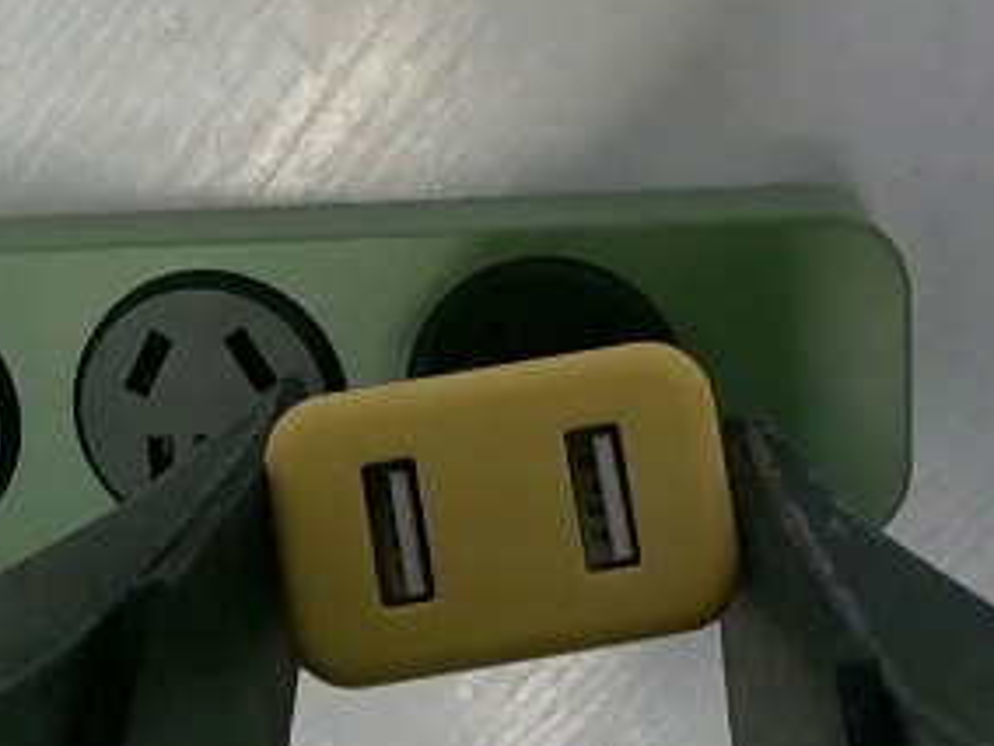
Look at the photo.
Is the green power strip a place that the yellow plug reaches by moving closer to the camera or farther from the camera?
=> Farther
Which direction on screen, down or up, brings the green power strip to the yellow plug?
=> Down
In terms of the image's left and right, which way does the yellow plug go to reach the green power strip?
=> Right
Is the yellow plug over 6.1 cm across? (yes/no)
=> No
